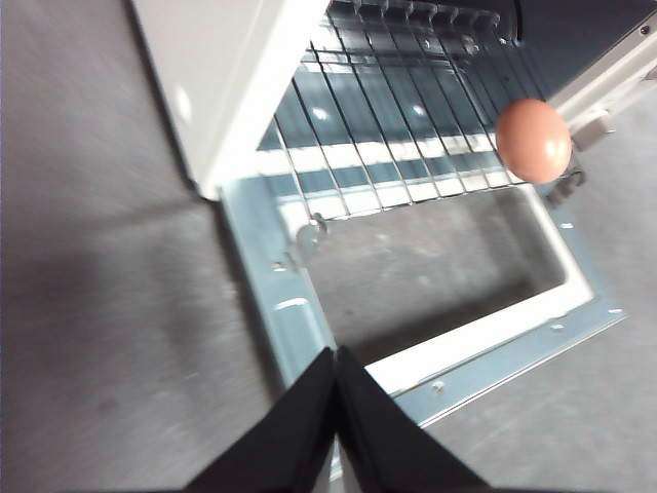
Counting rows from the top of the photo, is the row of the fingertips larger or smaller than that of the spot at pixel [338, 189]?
Larger.

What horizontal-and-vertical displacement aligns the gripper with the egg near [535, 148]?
Right 5.7 inches and up 0.7 inches.

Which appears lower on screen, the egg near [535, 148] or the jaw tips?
The jaw tips.

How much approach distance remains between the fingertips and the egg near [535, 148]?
~9.6 inches.

